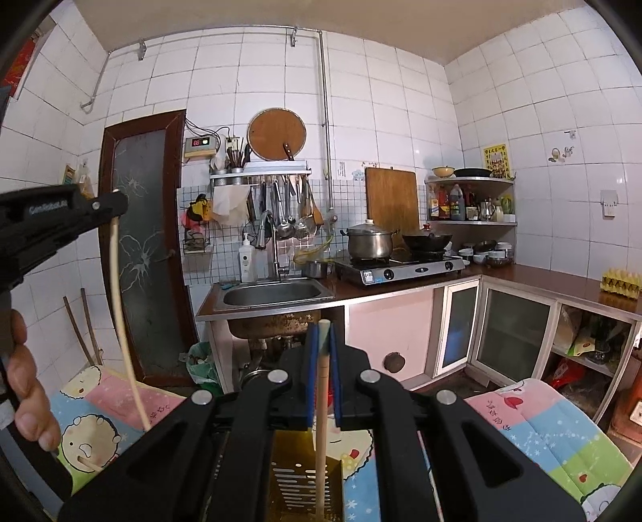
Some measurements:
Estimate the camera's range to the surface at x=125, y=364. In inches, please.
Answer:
4.6 inches
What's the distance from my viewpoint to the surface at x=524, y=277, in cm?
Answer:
109.8 centimeters
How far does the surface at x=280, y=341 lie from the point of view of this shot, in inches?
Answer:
54.7 inches
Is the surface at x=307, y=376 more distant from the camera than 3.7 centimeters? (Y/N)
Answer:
Y
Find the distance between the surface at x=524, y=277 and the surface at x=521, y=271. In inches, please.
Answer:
7.6 inches
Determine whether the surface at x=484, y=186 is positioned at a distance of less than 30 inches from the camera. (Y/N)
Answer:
N
